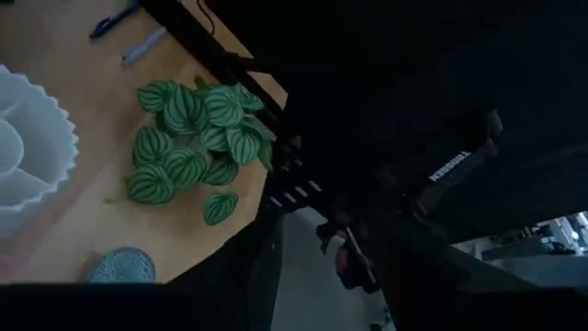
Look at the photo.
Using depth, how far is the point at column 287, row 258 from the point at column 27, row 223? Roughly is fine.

Around 134 centimetres.

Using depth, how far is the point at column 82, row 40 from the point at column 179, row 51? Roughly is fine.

Around 17 centimetres.

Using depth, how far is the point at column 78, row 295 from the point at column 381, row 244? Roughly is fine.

Around 8 centimetres.

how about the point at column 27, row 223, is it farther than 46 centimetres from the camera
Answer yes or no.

No.

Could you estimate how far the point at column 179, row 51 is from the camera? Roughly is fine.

Around 56 centimetres.

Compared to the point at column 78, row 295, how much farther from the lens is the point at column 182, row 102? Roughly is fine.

Around 36 centimetres.

